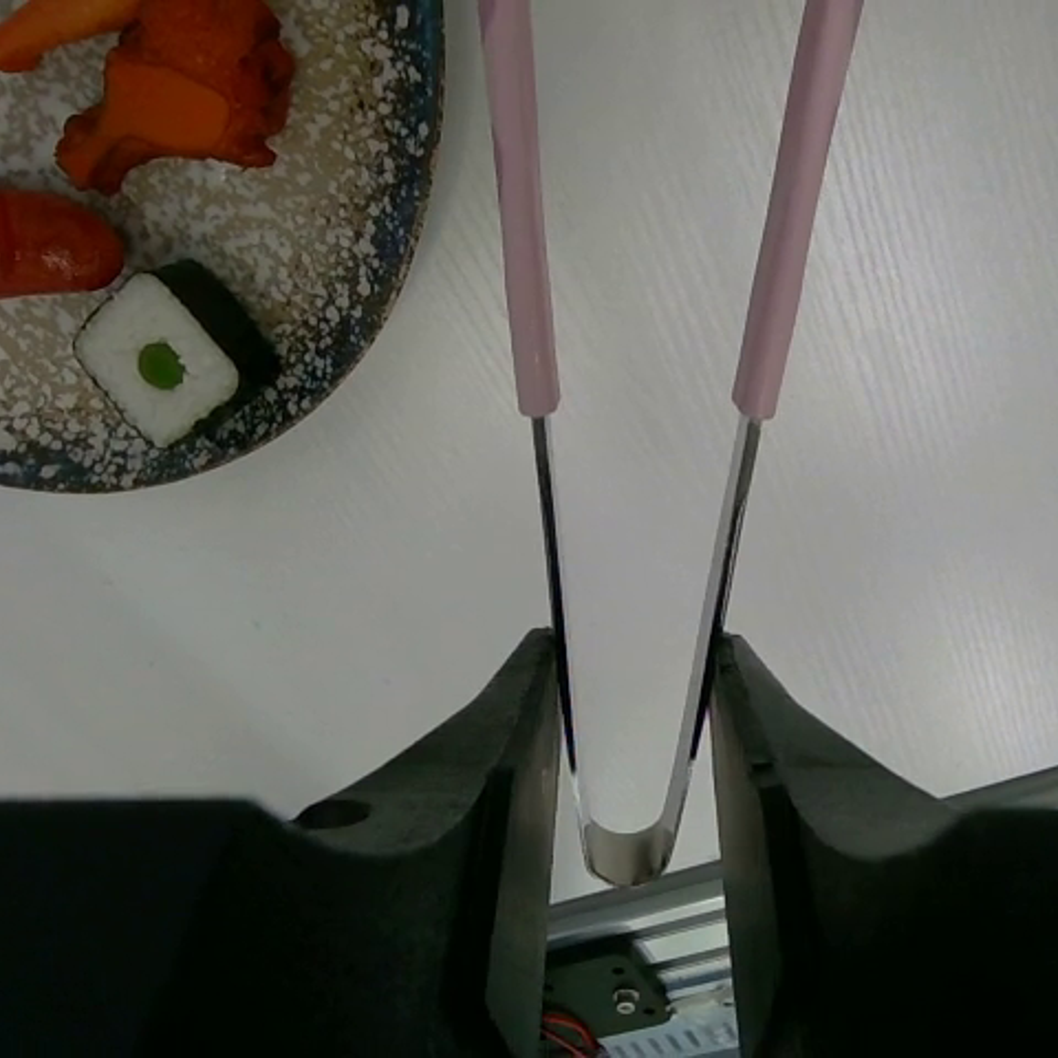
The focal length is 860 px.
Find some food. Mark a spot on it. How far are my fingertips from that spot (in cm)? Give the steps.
Where the fingertips would meet: at (644, 648), depth ~ 14.9 cm
Food: at (18, 243), depth ~ 22.7 cm
Ahead = object depth - fingertip depth = 22.7 - 14.9 = 7.8 cm
Right of the fingertips ~ -16.8 cm
Down from the fingertips ~ -9.8 cm
Distance = sqrt(ahead**2 + right**2 + down**2) = sqrt(7.8**2 + (-16.8)**2 + (-9.8)**2) = 21.0 cm
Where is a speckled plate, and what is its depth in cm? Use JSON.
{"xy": [311, 236], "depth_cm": 24.7}
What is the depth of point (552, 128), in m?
0.240
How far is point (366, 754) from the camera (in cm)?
37.0
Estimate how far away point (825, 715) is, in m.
0.353
